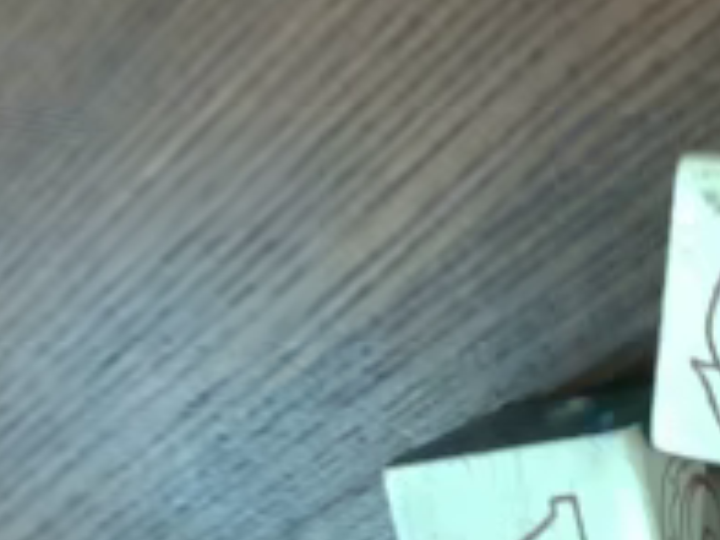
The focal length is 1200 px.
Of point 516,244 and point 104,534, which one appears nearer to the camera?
point 516,244

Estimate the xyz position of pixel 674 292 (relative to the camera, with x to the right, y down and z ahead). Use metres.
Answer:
(0.030, 0.002, 0.110)

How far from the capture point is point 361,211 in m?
0.161

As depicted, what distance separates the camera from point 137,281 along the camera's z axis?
0.182 m

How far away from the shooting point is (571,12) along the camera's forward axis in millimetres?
143

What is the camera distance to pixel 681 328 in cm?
11.0

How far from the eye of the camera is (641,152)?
0.462 ft

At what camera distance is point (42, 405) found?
194 millimetres

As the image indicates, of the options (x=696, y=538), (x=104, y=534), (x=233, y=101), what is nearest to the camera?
(x=696, y=538)

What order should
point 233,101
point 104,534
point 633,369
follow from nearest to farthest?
point 633,369 → point 233,101 → point 104,534

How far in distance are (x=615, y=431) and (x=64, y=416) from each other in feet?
0.341

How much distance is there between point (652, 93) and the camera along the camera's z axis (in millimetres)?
139

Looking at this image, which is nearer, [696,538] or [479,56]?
[696,538]

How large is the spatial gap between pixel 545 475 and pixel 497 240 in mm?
41

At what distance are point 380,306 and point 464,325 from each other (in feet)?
0.041

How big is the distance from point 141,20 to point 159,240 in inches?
1.23

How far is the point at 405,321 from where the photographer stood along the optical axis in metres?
0.160

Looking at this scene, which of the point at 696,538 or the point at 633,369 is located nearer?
the point at 696,538

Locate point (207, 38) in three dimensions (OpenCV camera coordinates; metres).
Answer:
(-0.020, -0.032, 0.171)

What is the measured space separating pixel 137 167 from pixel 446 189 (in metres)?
0.050

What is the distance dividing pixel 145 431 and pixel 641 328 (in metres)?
0.079

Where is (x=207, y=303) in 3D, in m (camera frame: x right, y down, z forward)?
(-0.021, 0.005, 0.176)

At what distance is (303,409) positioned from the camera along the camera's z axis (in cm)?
16.9
